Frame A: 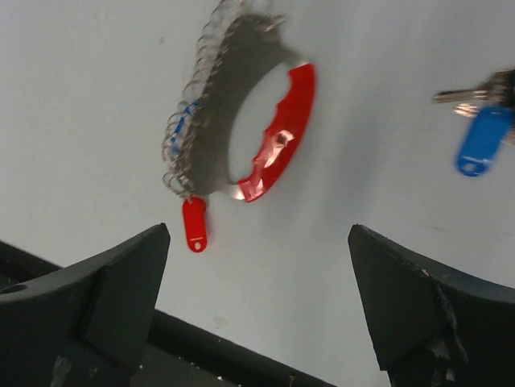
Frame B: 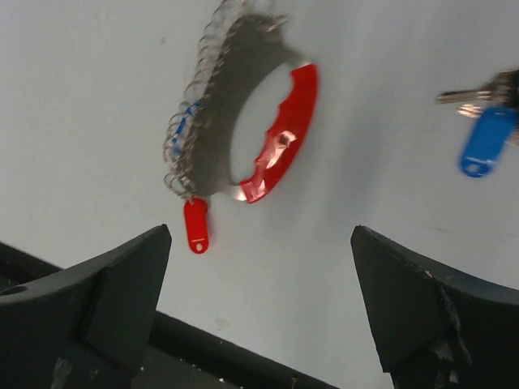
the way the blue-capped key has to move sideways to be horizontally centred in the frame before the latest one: left.
